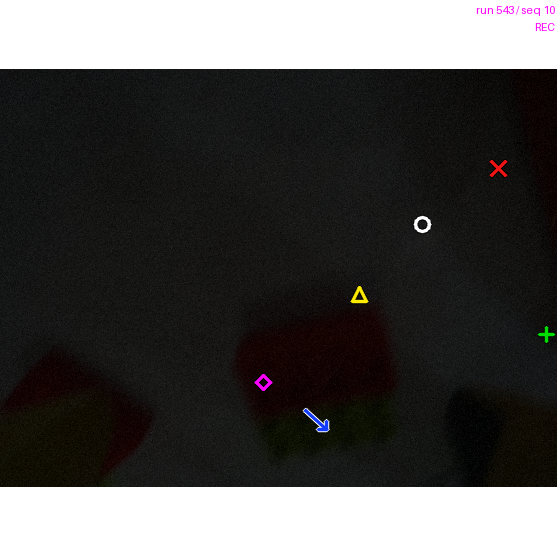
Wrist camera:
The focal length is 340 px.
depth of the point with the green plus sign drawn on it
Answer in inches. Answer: Approximately 6.1 inches.
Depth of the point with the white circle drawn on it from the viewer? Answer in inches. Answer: Approximately 5.5 inches.
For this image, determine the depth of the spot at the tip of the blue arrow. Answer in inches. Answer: Approximately 6.2 inches.
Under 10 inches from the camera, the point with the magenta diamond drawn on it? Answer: Yep.
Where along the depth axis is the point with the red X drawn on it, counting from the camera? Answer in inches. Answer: Approximately 5.1 inches.
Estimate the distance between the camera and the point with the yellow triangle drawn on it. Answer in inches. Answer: Approximately 6.0 inches.
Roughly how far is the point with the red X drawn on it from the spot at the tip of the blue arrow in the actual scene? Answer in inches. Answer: Approximately 5.2 inches.
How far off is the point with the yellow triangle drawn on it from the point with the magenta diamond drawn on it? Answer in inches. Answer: Approximately 2.3 inches.
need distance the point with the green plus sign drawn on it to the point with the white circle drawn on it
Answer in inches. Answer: Approximately 3.2 inches.
